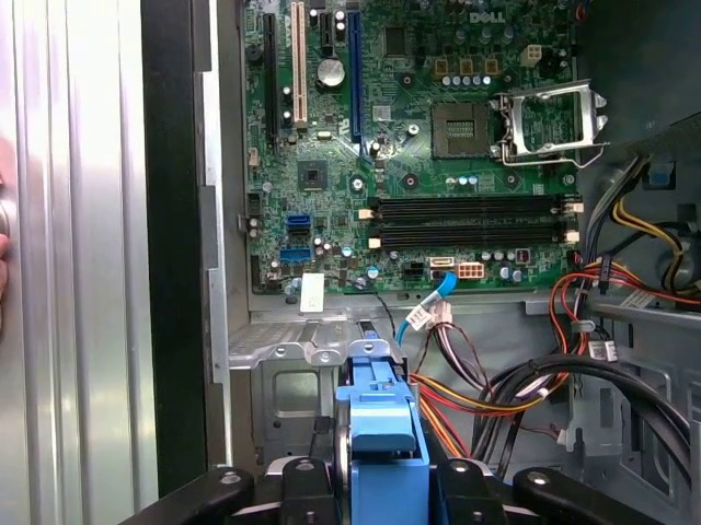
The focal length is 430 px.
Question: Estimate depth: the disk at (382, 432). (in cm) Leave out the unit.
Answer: 11.7

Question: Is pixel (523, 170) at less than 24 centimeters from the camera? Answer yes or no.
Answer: no

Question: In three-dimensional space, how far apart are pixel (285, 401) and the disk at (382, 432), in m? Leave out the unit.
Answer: 0.229

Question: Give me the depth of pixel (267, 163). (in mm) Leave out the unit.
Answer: 315

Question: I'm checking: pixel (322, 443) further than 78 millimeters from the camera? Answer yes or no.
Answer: yes

